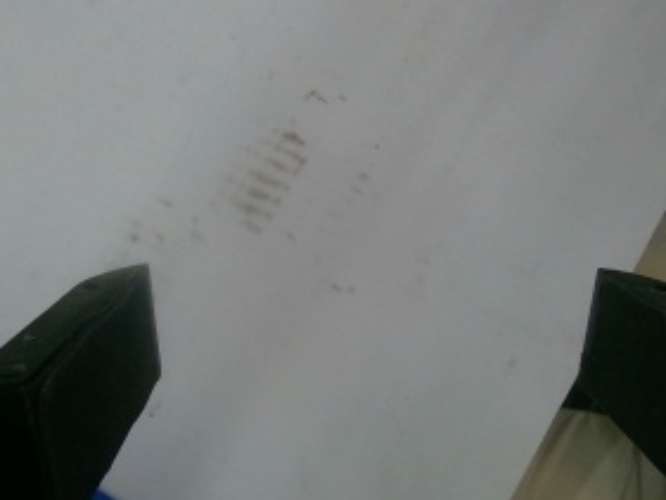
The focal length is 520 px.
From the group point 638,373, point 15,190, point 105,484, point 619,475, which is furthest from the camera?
point 619,475

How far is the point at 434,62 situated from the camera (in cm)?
35.7

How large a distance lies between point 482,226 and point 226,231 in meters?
0.169

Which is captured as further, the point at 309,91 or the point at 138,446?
the point at 309,91

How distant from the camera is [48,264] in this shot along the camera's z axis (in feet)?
1.098

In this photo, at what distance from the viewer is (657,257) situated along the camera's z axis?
18.08 inches

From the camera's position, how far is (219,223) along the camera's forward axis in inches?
13.36

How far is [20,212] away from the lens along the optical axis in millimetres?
339

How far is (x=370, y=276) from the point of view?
1.104 ft

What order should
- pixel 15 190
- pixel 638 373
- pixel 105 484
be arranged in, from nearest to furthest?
pixel 638 373 < pixel 105 484 < pixel 15 190

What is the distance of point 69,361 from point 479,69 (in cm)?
35.0

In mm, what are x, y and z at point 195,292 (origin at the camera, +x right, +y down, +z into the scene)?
(-90, 28, 333)

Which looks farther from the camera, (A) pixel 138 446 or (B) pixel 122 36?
(B) pixel 122 36

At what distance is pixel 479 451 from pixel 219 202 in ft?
0.759

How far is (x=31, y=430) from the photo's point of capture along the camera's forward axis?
0.195 ft

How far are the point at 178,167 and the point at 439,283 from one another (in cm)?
19.0

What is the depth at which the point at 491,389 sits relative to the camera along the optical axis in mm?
328

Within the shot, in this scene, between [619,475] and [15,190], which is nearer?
[15,190]

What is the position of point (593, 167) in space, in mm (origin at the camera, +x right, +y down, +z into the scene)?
(174, -55, 349)

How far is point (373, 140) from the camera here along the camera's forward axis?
0.349 m

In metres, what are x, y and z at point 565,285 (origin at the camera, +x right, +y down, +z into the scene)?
(0.151, 0.023, 0.338)

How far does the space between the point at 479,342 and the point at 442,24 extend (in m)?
0.219

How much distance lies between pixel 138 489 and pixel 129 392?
28.0 centimetres
